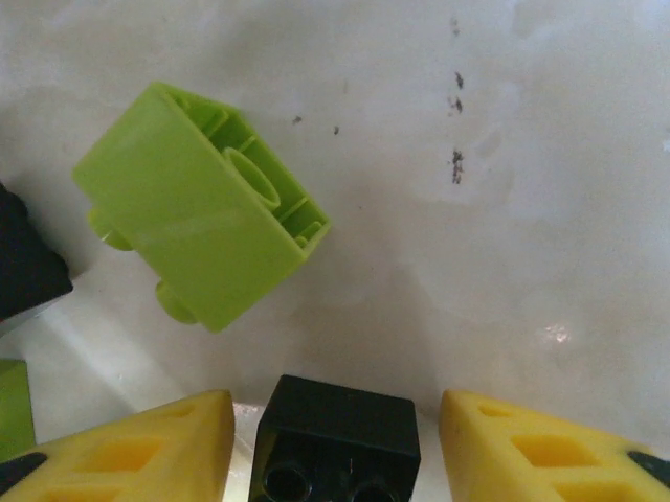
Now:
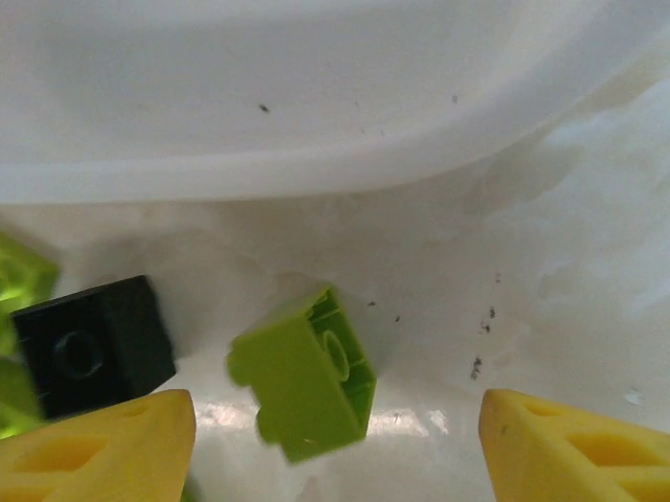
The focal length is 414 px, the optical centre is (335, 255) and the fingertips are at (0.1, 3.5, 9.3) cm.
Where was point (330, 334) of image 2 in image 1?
[237, 153]
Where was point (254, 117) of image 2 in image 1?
out of view
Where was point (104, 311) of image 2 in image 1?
out of view
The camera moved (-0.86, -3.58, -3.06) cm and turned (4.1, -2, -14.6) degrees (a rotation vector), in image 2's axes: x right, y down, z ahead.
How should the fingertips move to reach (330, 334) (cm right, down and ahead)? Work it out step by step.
In image 1: (237, 153)
Lens distortion: small
Corrected for the turn = (237, 153) rotated by (-4.1, 2, 14.6) degrees = (278, 165)
Parallax in y = 165 - 334 = -169 px
Pixels from centre = 165 - 255 = -90 px
Depth = (focal length * move down - pixels from centre * move ahead) / parallax = (414 * (-3.58) - (-90) * (-3.06)) / (-169) = (-1482.12 - 275.4) / (-169) = -1757.52 / (-169) = 10.4 cm
Right of the camera = (x - centre x) * depth / focal length = (330 - 335) * 10.4 / 414 = -0.1 cm
Down from the camera = (y - centre y) * depth / focal length = (334 - 255) * 10.4 / 414 = 2.0 cm
Offset = (right, down, depth) - fingertips = (-0.1, 2.0, 10.4) - (0.1, 3.5, 9.3) = (-0.2, -1.5, 1.1) cm
Between the fingers? no
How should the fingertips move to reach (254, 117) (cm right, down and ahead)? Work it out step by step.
In image 1: out of view, so can't triangulate
Depth by eye ≈ 11.2 cm
Right of the camera = (x - centre x) * depth / focal length = (254 - 335) * 11.2 / 414 = -2.2 cm
Down from the camera = (y - centre y) * depth / focal length = (117 - 255) * 11.2 / 414 = -3.7 cm
Offset = (right, down, depth) - fingertips = (-2.2, -3.7, 11.2) - (0.1, 3.5, 9.3) = (-2.3, -7.2, 1.9) cm
Between the fingers? no
